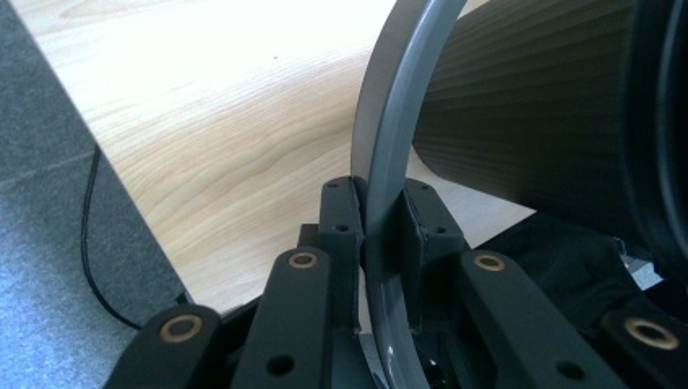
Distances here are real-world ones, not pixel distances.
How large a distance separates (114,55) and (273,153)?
0.16 meters

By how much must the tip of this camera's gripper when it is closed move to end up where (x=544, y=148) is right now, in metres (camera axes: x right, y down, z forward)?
(0.119, -0.032, 0.113)

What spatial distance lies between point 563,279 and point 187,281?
0.49 metres

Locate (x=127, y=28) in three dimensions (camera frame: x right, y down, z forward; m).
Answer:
(-0.191, -0.147, 0.308)

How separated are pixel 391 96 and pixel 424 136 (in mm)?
301

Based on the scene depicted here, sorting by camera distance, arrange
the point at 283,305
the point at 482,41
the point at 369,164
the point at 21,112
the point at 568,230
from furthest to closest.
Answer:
1. the point at 21,112
2. the point at 568,230
3. the point at 482,41
4. the point at 369,164
5. the point at 283,305

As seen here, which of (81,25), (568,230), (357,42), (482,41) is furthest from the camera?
(568,230)

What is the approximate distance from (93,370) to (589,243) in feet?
3.89

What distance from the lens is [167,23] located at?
31.7cm

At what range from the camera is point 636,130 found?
16.9 cm

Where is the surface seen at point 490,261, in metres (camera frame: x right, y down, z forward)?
(0.031, 0.014, 0.074)

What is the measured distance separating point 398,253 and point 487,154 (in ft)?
0.72

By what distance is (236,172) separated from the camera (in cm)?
35.8

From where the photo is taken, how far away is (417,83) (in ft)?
0.28

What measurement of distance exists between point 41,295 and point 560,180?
3.720ft

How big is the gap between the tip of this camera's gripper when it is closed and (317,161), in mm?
275

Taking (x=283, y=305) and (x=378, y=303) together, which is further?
(x=378, y=303)

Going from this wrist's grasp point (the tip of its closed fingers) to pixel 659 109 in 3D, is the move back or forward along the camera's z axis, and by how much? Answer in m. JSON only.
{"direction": "forward", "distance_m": 0.048}

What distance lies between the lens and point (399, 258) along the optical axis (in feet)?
0.32

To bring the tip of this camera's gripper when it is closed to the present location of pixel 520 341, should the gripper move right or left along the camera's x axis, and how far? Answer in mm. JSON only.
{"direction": "right", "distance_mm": 17}

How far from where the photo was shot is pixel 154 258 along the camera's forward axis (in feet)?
3.08

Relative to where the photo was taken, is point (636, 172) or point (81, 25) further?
point (81, 25)

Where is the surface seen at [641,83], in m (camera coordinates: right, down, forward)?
(0.138, -0.052, 0.162)

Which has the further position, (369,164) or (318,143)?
(318,143)

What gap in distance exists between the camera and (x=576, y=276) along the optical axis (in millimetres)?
494

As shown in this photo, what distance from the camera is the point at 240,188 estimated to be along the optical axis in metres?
0.36

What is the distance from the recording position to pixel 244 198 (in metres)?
0.36
